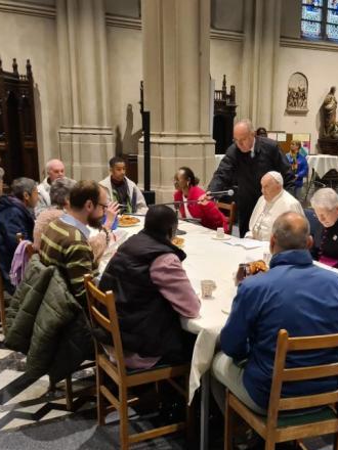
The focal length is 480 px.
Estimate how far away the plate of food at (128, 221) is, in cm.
431.2
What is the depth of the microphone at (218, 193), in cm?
441.4
